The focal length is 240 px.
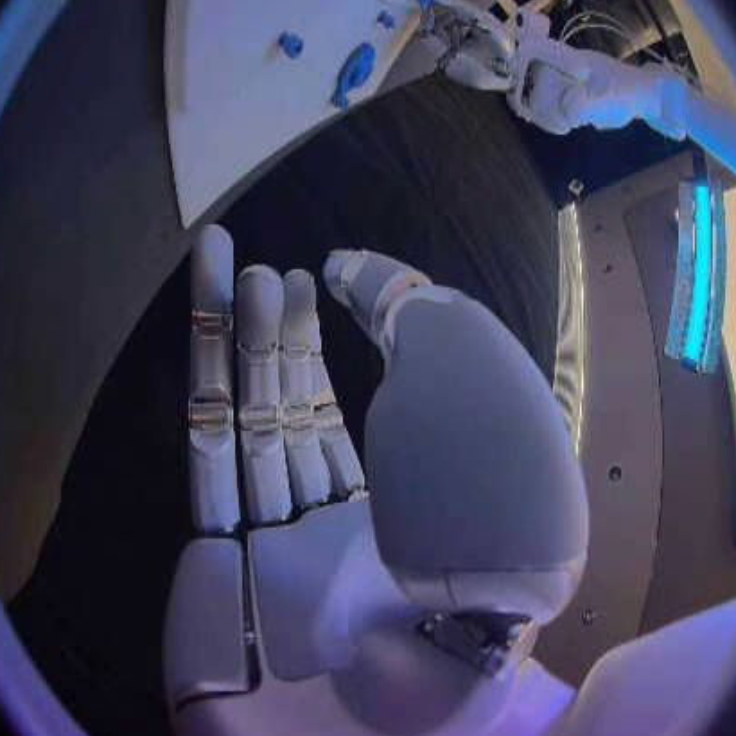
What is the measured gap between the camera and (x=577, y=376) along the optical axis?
143.7 cm

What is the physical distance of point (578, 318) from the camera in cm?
158.2

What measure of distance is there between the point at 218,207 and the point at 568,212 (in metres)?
3.27

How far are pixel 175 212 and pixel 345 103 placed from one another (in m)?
0.24

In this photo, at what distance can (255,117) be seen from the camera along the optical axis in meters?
0.16

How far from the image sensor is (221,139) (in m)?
0.14

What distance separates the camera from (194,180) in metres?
0.15

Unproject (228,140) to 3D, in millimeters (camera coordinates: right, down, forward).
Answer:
(-120, -155, 151)

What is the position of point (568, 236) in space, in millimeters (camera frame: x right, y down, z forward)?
(2146, -1118, 1895)

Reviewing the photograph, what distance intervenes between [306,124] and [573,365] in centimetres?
213.2

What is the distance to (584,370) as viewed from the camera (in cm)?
139.6

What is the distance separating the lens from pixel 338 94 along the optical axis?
0.752 feet

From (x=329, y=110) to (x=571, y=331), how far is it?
224.9 centimetres

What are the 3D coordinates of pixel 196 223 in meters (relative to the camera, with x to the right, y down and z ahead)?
(-0.181, -0.120, 0.199)

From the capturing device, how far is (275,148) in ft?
0.75

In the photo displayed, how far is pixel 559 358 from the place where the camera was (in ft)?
5.38

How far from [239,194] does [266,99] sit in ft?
0.41

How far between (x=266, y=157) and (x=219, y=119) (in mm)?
116
